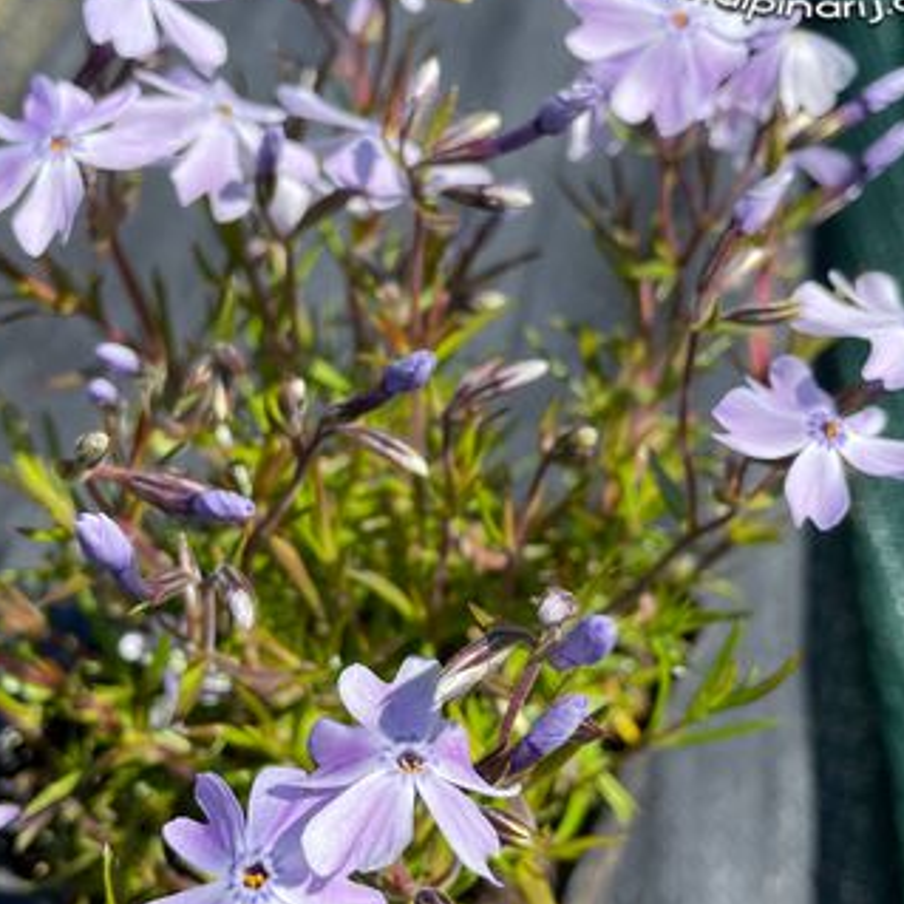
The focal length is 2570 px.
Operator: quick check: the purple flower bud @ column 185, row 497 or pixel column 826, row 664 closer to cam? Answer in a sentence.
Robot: Checking the purple flower bud @ column 185, row 497 against pixel column 826, row 664, the one with less depth is the purple flower bud @ column 185, row 497.
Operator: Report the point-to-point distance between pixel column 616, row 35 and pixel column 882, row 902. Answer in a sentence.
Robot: distance from pixel column 616, row 35 to pixel column 882, row 902 is roughly 0.185 m
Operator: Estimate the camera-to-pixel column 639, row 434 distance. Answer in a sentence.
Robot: Looking through the camera, pixel column 639, row 434 is about 0.325 m away.
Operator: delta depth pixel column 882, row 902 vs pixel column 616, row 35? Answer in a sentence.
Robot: Behind pixel column 616, row 35, at a greater camera distance, sits pixel column 882, row 902, by 0.135 m.
